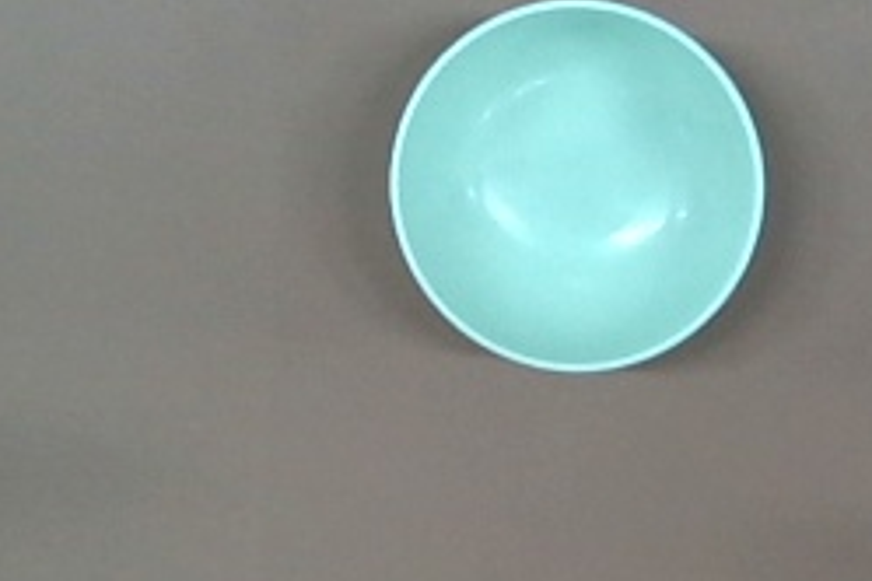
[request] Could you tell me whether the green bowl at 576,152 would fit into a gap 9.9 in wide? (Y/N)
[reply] Y
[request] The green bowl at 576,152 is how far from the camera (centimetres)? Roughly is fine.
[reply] 54
